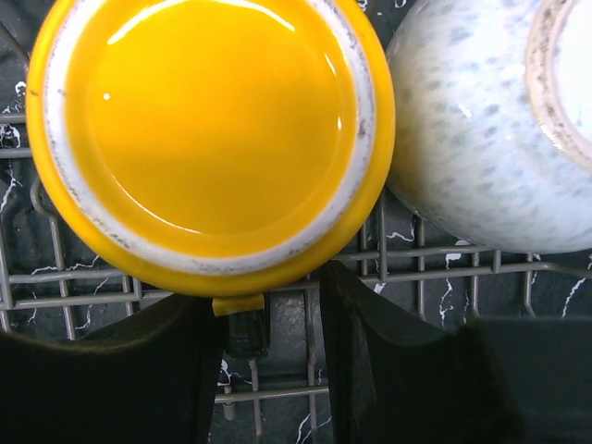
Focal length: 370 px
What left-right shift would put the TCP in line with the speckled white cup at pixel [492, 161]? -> About 5.6cm to the right.
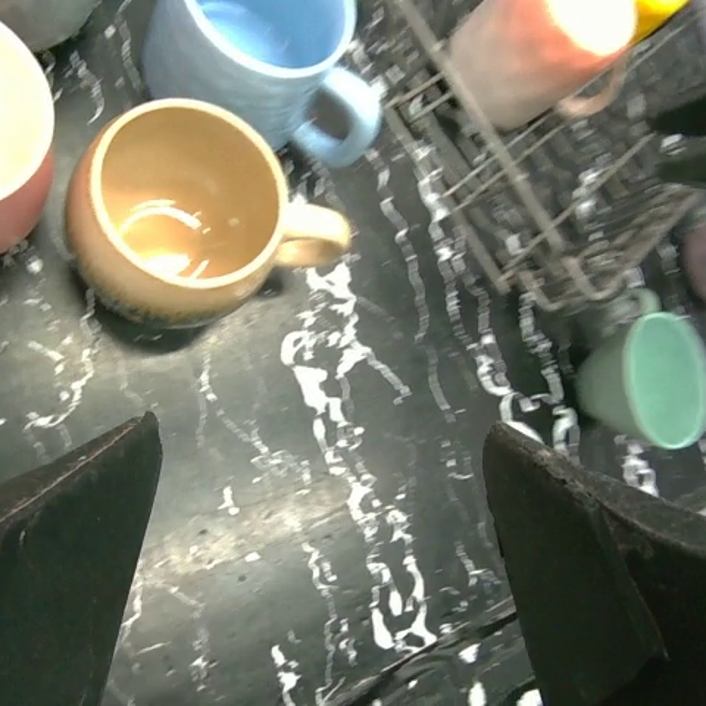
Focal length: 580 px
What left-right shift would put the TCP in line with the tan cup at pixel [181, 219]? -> About 7.9cm to the left.
